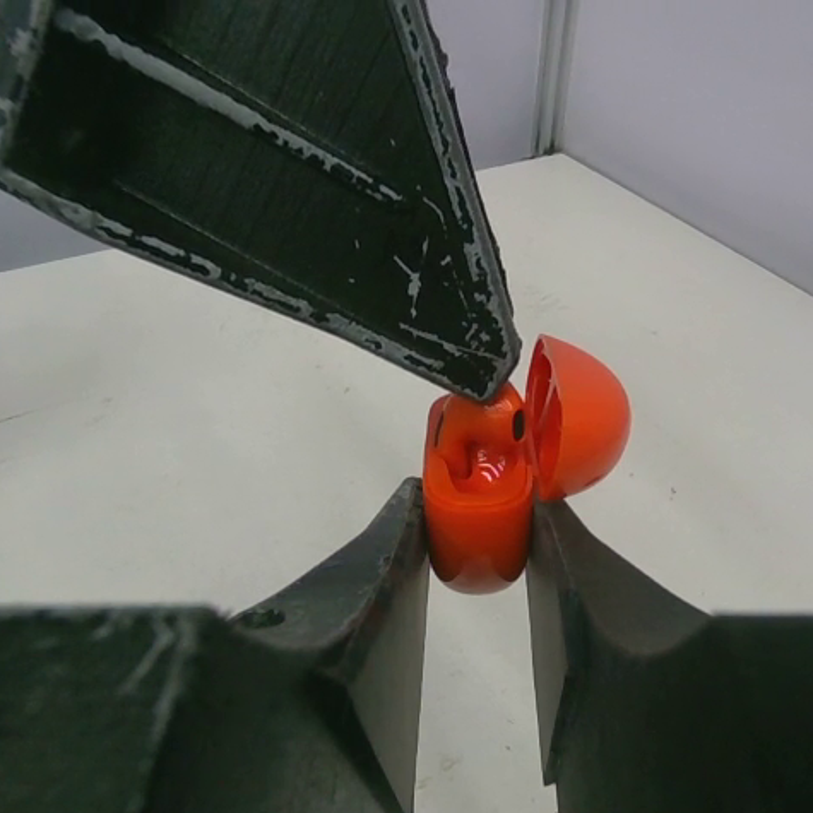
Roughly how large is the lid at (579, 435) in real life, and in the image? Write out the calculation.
Actual span ≈ 2.7 cm
Edges: (571, 345), (585, 488)
Apparent span = √((585 - 571)² + (488 - 345)²) = 144 px
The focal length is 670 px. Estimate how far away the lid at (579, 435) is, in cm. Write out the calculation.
Distance from the camera = focal length · actual span / apparent span = 670 · 2.7 / 144 = 12.6 cm
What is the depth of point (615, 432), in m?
0.121
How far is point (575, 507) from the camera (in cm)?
41.3
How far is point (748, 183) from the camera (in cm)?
66.7
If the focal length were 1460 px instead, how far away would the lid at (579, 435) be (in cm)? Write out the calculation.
Distance from the camera = focal length · actual span / apparent span = 1460 · 2.7 / 144 = 27.4 cm
